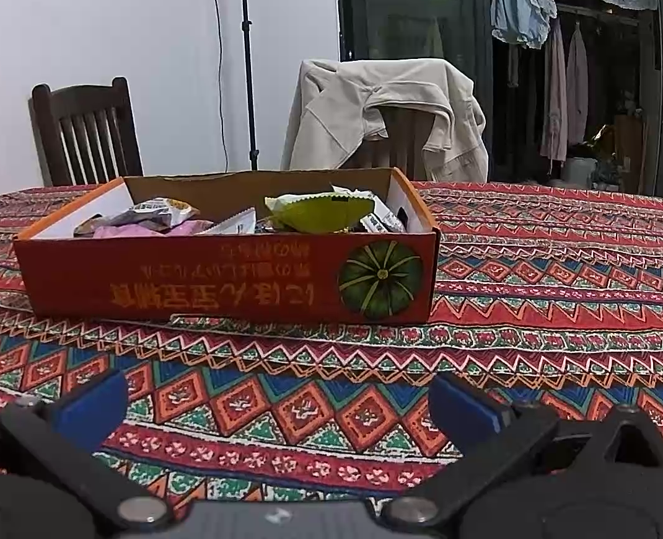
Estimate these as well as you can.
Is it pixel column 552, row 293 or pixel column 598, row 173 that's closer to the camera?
Pixel column 552, row 293.
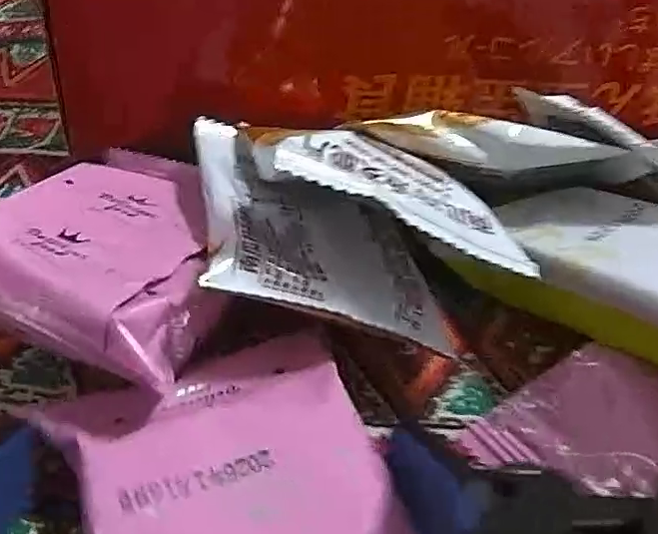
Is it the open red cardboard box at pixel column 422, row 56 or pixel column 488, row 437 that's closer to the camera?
Pixel column 488, row 437.
